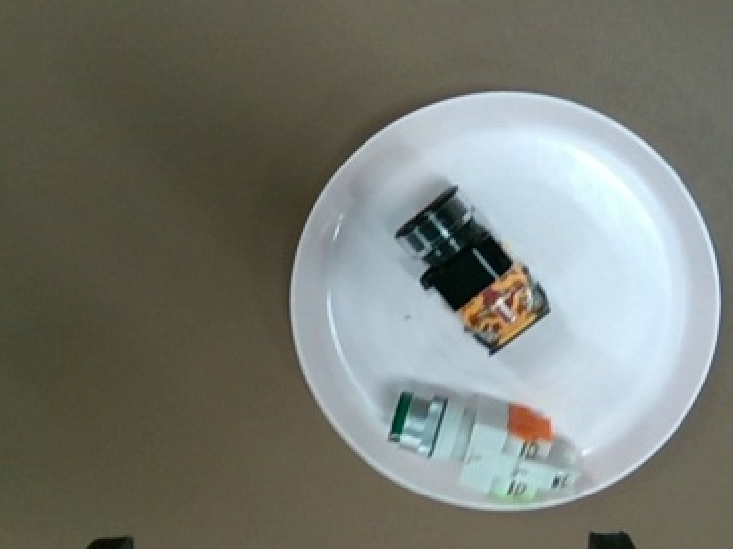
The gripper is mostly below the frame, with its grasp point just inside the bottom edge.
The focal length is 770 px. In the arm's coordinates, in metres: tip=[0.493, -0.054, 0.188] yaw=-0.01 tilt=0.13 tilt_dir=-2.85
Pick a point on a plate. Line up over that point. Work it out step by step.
Plate: pixel (563, 185)
Where the gripper would land: (436, 334)
Error right in the image: about 0.055 m
Error up in the image: about 0.068 m
Image right, in the arm's axes = (cos(yaw), sin(yaw)) = (cos(-0.01), sin(-0.01)) = (1.000, -0.010)
Image up, in the arm's axes = (-sin(yaw), cos(yaw)) = (0.010, 1.000)
Move = error right * image right + error up * image up = 0.055 * (1.000, -0.010) + 0.068 * (0.010, 1.000) = (0.056, 0.067) m
New position = tip + move = (0.493, -0.054) + (0.056, 0.067) = (0.549, 0.013) m
Distance to move = sqrt(0.056^2 + 0.067^2) = 0.087 m
Already lined up (within 0.02 m)? 0.087 >= 0.02, so no
